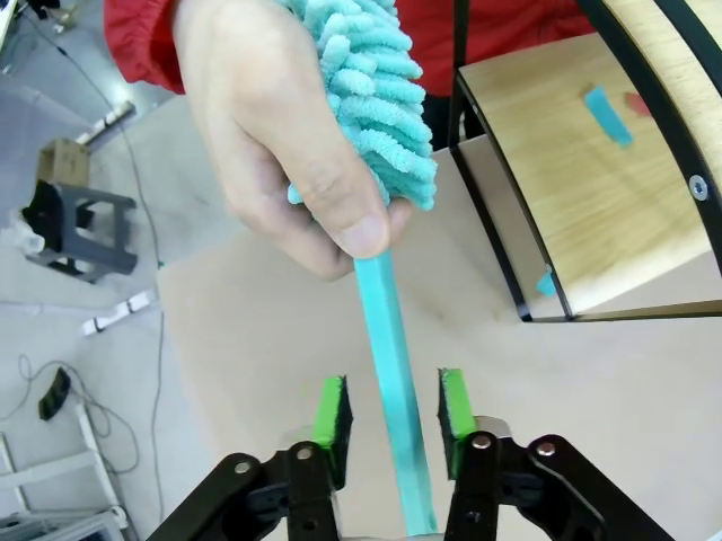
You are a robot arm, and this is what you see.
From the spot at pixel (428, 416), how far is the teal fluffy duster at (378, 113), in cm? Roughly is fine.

34

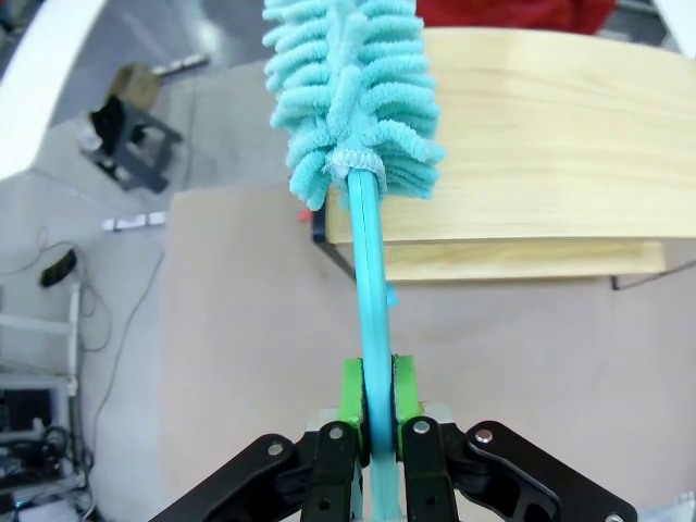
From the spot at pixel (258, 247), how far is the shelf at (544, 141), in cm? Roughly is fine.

51

